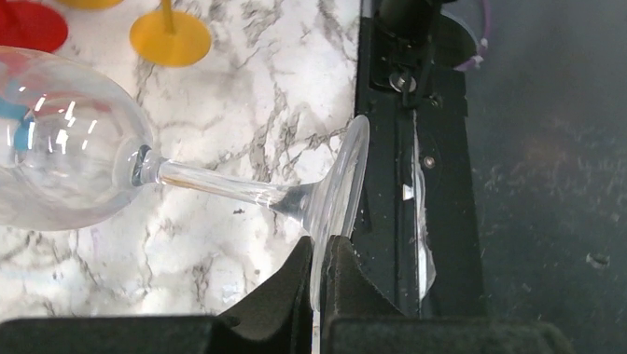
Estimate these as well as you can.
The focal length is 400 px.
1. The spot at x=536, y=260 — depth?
36.9cm
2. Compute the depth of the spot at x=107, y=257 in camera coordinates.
30.5cm
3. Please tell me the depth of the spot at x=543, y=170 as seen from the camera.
42.4cm
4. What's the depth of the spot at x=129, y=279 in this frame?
30.0cm
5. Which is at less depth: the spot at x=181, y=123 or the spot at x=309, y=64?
the spot at x=181, y=123
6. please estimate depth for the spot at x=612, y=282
37.4cm
